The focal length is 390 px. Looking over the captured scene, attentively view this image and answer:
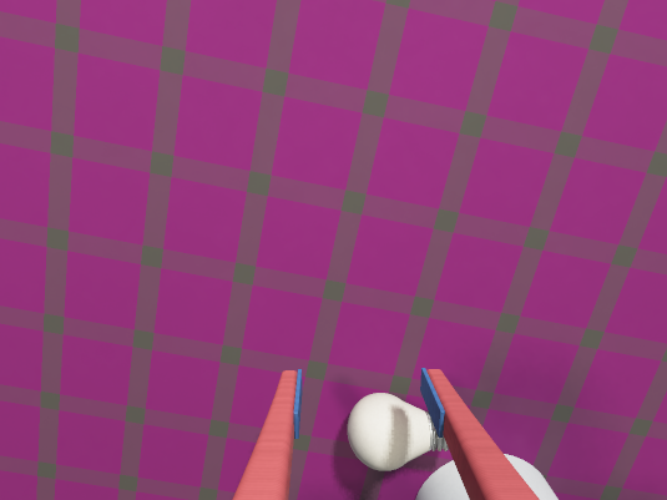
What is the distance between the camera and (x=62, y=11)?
10.5 cm

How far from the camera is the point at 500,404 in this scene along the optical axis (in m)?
0.144

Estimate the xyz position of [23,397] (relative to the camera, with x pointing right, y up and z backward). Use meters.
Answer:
(-0.108, -0.051, -0.137)

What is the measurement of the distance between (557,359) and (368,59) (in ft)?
0.385

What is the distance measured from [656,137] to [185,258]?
149 millimetres

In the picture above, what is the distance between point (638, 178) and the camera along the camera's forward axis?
12.3cm

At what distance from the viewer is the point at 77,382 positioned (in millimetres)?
136

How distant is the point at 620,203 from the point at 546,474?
0.102 meters

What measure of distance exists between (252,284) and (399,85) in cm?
7.6

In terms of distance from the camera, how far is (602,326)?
0.137 m

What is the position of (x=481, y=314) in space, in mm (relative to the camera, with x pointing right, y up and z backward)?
(49, -21, -134)

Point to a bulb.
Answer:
(390, 432)

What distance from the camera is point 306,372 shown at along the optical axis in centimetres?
13.8

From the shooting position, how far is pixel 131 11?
0.105 meters

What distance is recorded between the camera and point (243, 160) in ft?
0.385
